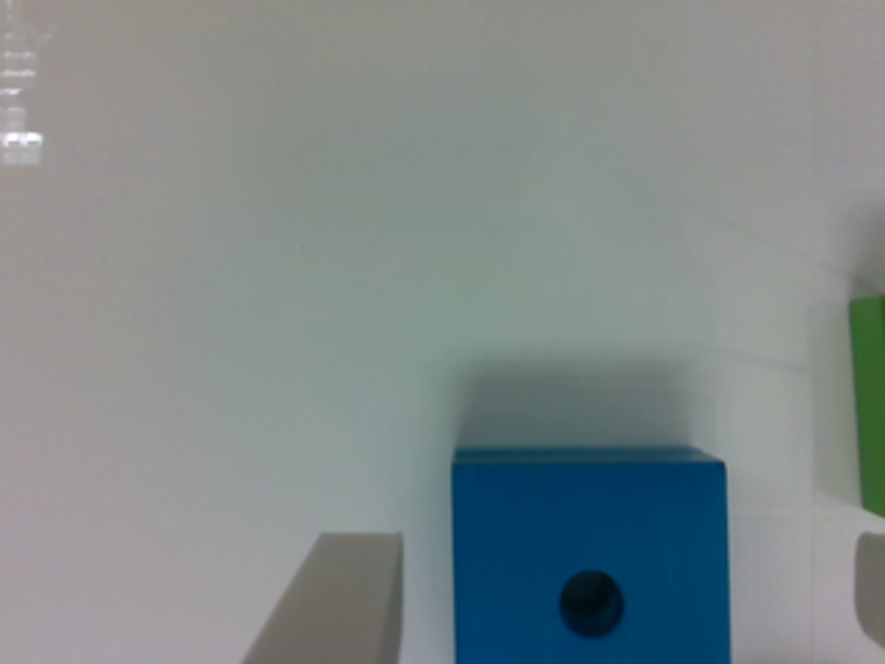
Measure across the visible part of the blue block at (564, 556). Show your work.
Actual size: about 6.8 cm
Endpoints: (454, 556), (725, 556)
Apparent size = 725 - 454 = 271 px
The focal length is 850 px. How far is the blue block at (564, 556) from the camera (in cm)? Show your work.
Depth = focal length * actual size / apparent size = 850 * 6.8 / 271 = 21.3 cm
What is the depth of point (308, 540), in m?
0.24
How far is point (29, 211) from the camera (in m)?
0.24
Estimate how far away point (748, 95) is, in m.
0.24
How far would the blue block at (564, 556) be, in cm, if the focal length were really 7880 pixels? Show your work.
Depth = focal length * actual size / apparent size = 7880 * 6.8 / 271 = 197.7 cm
